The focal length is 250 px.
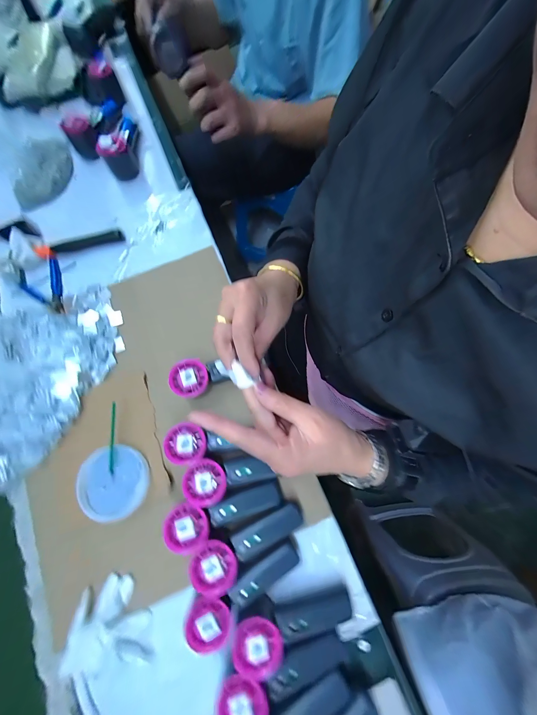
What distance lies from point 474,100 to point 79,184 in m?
0.652

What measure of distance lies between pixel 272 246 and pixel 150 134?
48.5cm

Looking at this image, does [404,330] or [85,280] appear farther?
[85,280]

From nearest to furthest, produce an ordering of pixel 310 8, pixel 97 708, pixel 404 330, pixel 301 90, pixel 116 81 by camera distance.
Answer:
pixel 404 330, pixel 97 708, pixel 310 8, pixel 116 81, pixel 301 90

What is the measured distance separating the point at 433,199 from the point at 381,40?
0.465 feet

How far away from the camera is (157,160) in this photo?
0.537m

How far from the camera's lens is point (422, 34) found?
160mm

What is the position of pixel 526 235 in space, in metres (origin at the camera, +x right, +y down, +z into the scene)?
(0.140, -0.066, 0.133)

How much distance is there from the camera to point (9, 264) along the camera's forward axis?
1.463ft

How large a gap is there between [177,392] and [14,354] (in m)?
0.287

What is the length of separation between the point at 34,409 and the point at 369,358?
1.590 ft

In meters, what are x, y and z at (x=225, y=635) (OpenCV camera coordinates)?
(-0.051, 0.336, 0.296)

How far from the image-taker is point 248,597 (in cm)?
31.2

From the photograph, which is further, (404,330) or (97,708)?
(97,708)

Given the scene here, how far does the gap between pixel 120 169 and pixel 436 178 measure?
62.5cm

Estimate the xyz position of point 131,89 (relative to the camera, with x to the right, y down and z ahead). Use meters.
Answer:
(-0.315, -0.616, 0.564)

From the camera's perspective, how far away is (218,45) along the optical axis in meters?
0.718

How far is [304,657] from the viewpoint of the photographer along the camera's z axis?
0.306 metres

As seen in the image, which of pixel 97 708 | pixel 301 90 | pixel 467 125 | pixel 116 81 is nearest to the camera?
pixel 467 125

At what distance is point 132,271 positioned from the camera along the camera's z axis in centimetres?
46.0

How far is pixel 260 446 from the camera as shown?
0.211m

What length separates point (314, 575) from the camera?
34.7cm

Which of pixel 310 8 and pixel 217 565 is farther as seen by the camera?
pixel 310 8
